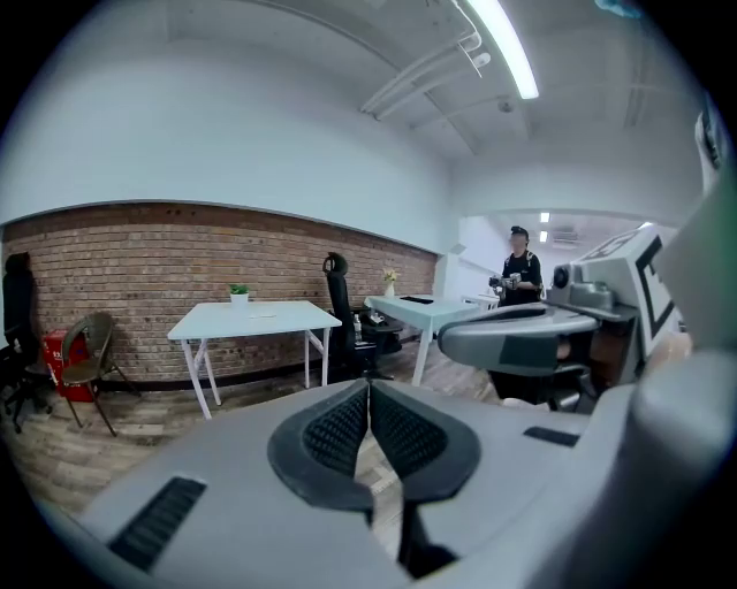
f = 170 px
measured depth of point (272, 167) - 105 cm
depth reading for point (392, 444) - 8 cm
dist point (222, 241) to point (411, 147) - 243 cm
